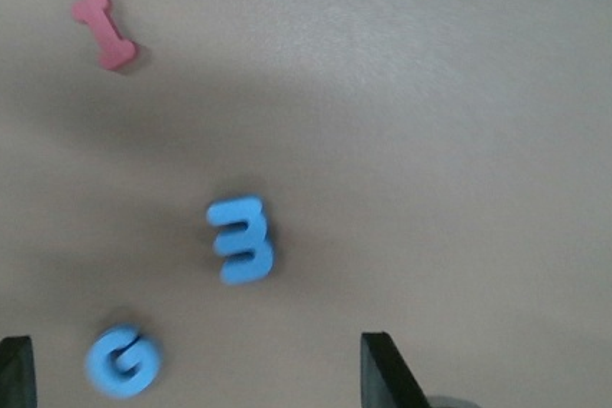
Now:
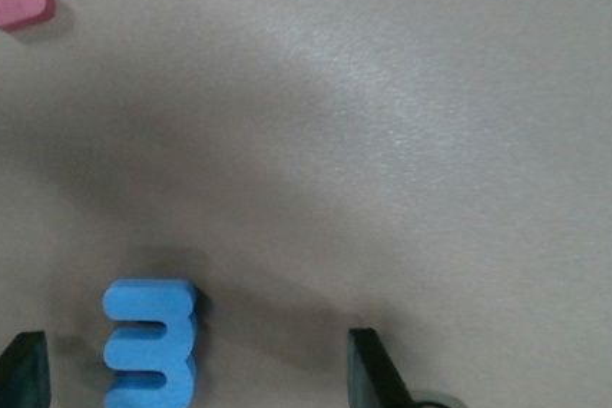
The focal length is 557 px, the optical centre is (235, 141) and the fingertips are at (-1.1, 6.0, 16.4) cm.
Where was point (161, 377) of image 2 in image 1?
[250, 254]
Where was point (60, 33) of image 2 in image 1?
[145, 64]
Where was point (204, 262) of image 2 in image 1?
[264, 185]
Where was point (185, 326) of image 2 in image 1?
[262, 219]
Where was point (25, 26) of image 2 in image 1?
[124, 65]
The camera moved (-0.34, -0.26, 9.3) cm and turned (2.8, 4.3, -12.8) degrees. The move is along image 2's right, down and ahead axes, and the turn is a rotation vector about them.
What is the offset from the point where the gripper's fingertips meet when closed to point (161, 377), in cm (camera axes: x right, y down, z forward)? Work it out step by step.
Match in image 1: (250, 254)
Lens distortion: small
Without the rotation = (250, 254) rotated by (-2.8, -4.3, 12.8) degrees = (180, 279)
Parallax in y = 279 - 377 = -98 px
Pixels from centre = 279 - 141 = 138 px
Depth = (focal length * move down - pixels from centre * move ahead) / parallax = (557 * (-0.26) - 138 * 9.3) / (-98) = (-144.82 - 1283.4) / (-98) = -1428.22 / (-98) = 14.6 cm
Right of the camera = (x - centre x) * depth / focal length = (161 - 235) * 14.6 / 557 = -1.9 cm
Down from the camera = (y - centre y) * depth / focal length = (377 - 141) * 14.6 / 557 = 6.2 cm
Offset = (right, down, depth) - fingertips = (-1.9, 6.2, 14.6) - (-1.1, 6.0, 16.4) = (-0.8, 0.2, -1.8) cm
Is that point where the fingertips would close? yes
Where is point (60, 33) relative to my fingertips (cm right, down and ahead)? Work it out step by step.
Match in image 1: (145, 64)
Lens distortion: small
Without the rotation = (145, 64) rotated by (-2.8, -4.3, 12.8) degrees = (119, 68)
Parallax in x = 119 - 60 = 59 px
Pixels from centre = 119 - 235 = -116 px
Depth = (focal length * move right - pixels from centre * move ahead) / parallax = (557 * (-0.34) - (-116) * 9.3) / 59 = (-189.38 - (-1078.8)) / 59 = 889.42 / 59 = 15.1 cm
Right of the camera = (x - centre x) * depth / focal length = (60 - 235) * 15.1 / 557 = -4.7 cm
Down from the camera = (y - centre y) * depth / focal length = (33 - 141) * 15.1 / 557 = -2.9 cm
Offset = (right, down, depth) - fingertips = (-4.7, -2.9, 15.1) - (-1.1, 6.0, 16.4) = (-3.6, -8.9, -1.3) cm
Is that point where the fingertips would close? no
